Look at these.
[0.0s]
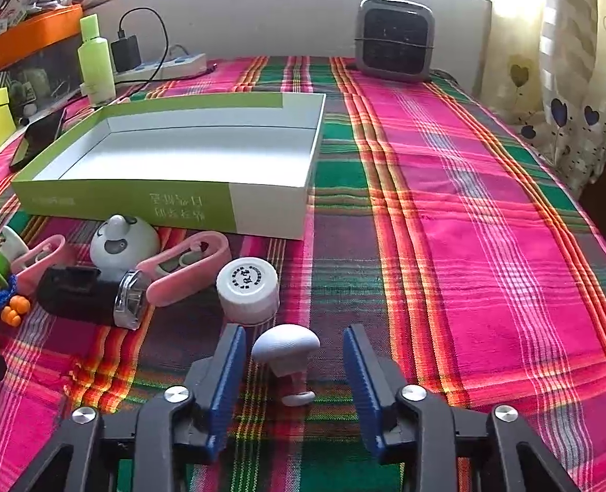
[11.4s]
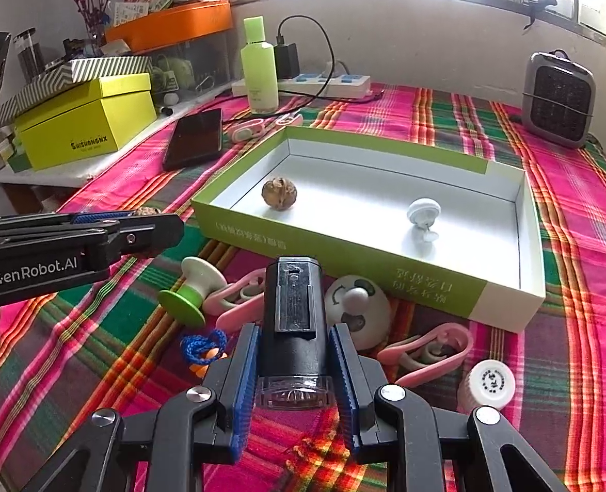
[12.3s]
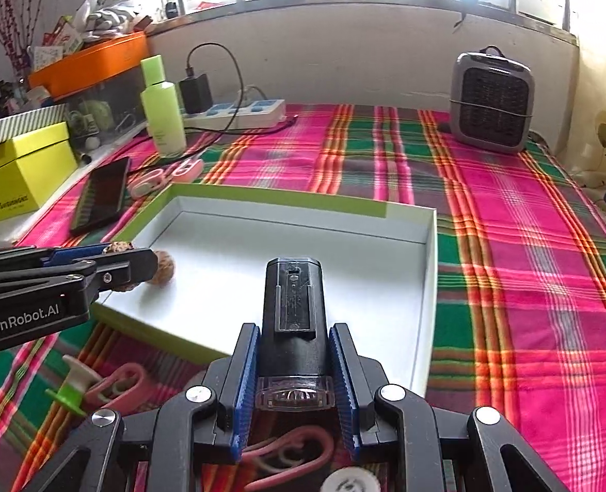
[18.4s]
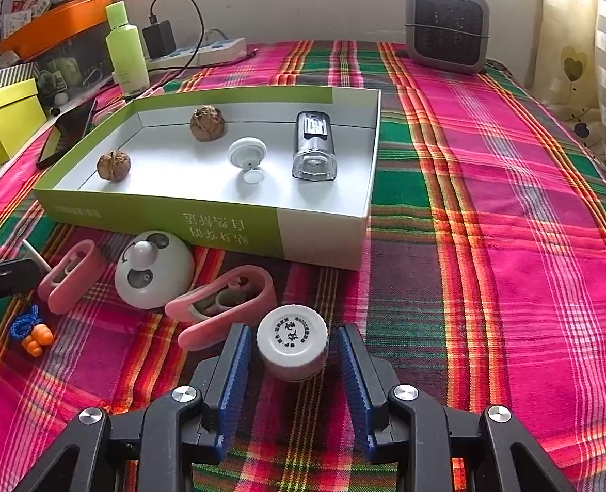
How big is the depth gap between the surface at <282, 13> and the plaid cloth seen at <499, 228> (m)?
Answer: The offset in depth of the surface at <282, 13> relative to the plaid cloth seen at <499, 228> is 0.360 metres.
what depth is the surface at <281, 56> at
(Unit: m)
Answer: The distance from the camera to the surface at <281, 56> is 0.430 metres.
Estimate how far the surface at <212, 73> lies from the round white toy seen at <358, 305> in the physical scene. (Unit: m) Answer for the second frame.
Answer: Straight-line distance, the round white toy seen at <358, 305> to the surface at <212, 73>: 0.684 metres.
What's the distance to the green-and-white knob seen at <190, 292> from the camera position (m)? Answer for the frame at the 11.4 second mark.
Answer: Along the camera's viewing axis, the green-and-white knob seen at <190, 292> is 0.175 metres out.
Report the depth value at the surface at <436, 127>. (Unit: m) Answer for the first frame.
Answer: Measured from the camera, the surface at <436, 127> is 0.301 metres away.
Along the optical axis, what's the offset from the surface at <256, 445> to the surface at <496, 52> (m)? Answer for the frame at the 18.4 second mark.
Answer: The front-to-back separation from the surface at <256, 445> back to the surface at <496, 52> is 0.395 metres.
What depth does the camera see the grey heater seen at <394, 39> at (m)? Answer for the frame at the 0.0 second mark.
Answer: Along the camera's viewing axis, the grey heater seen at <394, 39> is 0.383 metres out.
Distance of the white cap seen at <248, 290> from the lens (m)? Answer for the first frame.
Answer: Along the camera's viewing axis, the white cap seen at <248, 290> is 0.130 metres out.
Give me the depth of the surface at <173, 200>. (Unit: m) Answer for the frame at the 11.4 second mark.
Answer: In camera coordinates, the surface at <173, 200> has a depth of 0.298 metres.
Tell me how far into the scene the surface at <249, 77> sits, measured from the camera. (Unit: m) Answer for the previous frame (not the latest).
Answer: Along the camera's viewing axis, the surface at <249, 77> is 0.606 metres out.
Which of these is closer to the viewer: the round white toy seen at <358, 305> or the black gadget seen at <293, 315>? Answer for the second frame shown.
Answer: Between the black gadget seen at <293, 315> and the round white toy seen at <358, 305>, the nearer to the camera turns out to be the black gadget.
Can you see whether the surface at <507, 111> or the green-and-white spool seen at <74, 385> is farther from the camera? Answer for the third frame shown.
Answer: Comparing how far the surface at <507, 111> and the green-and-white spool seen at <74, 385> are from the camera, the farther is the surface at <507, 111>.
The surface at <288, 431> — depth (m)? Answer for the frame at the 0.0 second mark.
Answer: The depth of the surface at <288, 431> is 0.104 metres.
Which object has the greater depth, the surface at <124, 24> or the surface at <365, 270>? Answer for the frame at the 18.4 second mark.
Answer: As for the surface at <124, 24> and the surface at <365, 270>, the farther away is the surface at <124, 24>.
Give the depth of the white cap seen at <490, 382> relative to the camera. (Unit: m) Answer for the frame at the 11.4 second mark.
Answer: The white cap seen at <490, 382> is at a depth of 0.122 metres.
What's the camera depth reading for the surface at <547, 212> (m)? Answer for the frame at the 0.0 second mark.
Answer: The surface at <547, 212> has a depth from the camera of 0.204 metres.
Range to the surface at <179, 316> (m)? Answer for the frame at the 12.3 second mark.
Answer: The surface at <179, 316> lies at roughly 0.211 metres from the camera.
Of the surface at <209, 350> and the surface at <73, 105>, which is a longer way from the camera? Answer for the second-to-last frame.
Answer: As for the surface at <209, 350> and the surface at <73, 105>, the farther away is the surface at <73, 105>.
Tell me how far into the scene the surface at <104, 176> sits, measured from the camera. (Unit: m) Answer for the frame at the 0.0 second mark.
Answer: The z-distance from the camera to the surface at <104, 176> is 0.230 metres.
